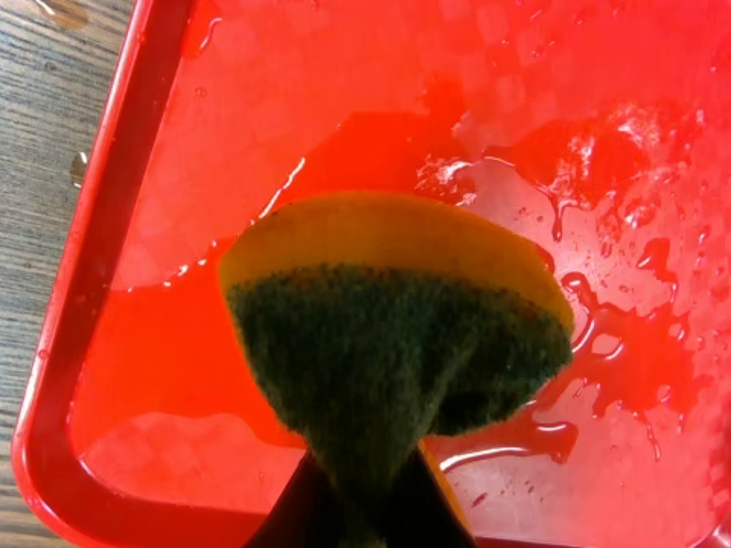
How far away from the viewer does the spot at [513, 513] sit? Tell me briefly. -> Roughly 9.6 inches from the viewpoint.
Hey, which is nearer the camera, the spot at [58, 270] or the spot at [616, 522]? Tell me briefly. -> The spot at [58, 270], it seems.
What's the distance from my viewpoint to the spot at [672, 461]? Tell me briefly. -> Looks like 10.7 inches.
Checking: how far is the spot at [507, 445] from my camera right now? Answer in a sentence. -> That's 9.1 inches.
How far into the scene is the spot at [241, 399], counting from the camera? Answer in a sentence. -> The depth is 7.4 inches.
how far apart the spot at [241, 399] and the spot at [672, 461]
Tell me briefly. -> Close to 9.5 inches.
I'd like the distance from the camera to the spot at [360, 353]. Tell me briefly. -> About 3.0 inches from the camera.
